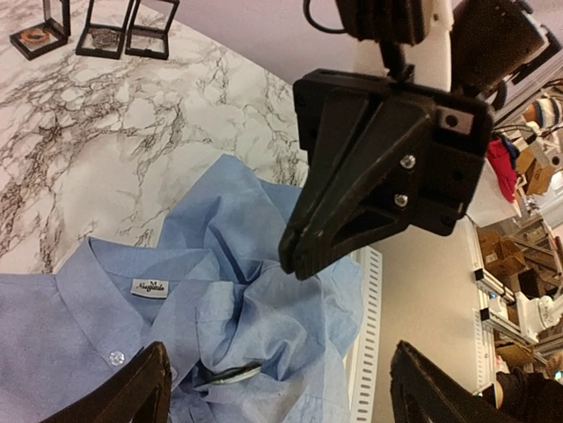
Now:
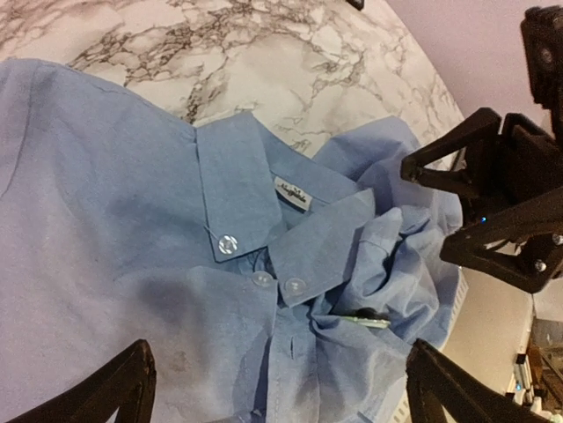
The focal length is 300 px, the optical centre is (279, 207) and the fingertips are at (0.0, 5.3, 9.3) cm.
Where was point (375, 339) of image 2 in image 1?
[241, 392]
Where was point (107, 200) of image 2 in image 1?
[24, 367]
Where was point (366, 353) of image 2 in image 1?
[238, 406]
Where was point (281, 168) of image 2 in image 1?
[134, 270]
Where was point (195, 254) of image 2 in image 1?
[100, 374]
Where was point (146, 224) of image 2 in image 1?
[57, 369]
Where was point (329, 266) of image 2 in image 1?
[187, 347]
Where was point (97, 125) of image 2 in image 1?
out of view
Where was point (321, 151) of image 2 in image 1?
[162, 234]
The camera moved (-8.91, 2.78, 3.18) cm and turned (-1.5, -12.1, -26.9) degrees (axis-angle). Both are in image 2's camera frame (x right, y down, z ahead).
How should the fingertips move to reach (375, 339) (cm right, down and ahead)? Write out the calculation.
In image 1: (241, 392)
Lens distortion: too large to triangulate
Depth ~ 14.3 cm
Right of the camera ~ 5.1 cm
Down from the camera ~ 7.0 cm
From the fingertips = (right, down, depth) - fingertips = (5.1, 7.0, 14.3) - (0.0, 5.3, 9.3) = (5.1, 1.7, 5.0) cm
Between the fingers? no
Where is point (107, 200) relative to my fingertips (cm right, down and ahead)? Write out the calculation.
In image 1: (24, 367)
Lens distortion: too large to triangulate
Depth ~ 15.5 cm
Right of the camera ~ -9.9 cm
Down from the camera ~ -0.4 cm
From the fingertips = (right, down, depth) - fingertips = (-9.9, -0.4, 15.5) - (0.0, 5.3, 9.3) = (-9.9, -5.7, 6.2) cm
Between the fingers? no
